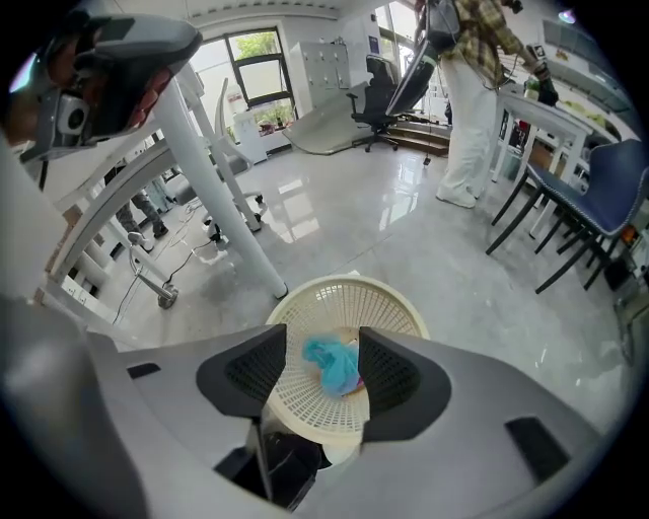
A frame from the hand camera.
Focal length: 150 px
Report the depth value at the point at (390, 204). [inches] roughly 33.9 in
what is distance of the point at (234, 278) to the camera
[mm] roughly 682 mm
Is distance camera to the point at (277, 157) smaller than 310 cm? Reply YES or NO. YES
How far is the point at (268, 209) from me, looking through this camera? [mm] roughly 1089 mm
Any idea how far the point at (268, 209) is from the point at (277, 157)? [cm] roughly 178.3 cm
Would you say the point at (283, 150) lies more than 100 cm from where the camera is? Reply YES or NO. YES
